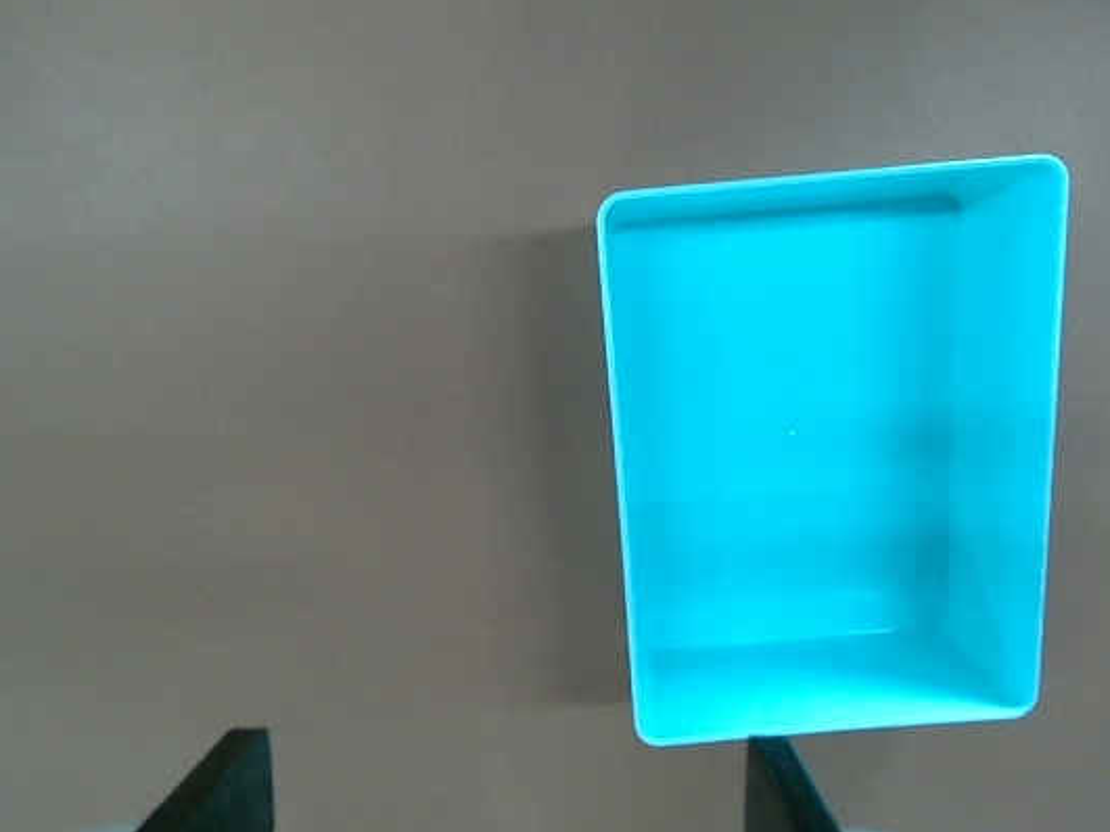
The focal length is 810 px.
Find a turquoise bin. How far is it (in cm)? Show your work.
Location: (837, 341)
Opposite edges: (617, 467), (1053, 434)
Apparent span = √((1053 − 617)² + (467 − 434)²) = 437 px
Physical span ≈ 25.9 cm
Distance = focal length × physical span / apparent span = 810 × 25.9 / 437 = 48.0 cm
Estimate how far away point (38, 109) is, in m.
0.50
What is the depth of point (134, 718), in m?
0.60
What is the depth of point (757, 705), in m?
0.51
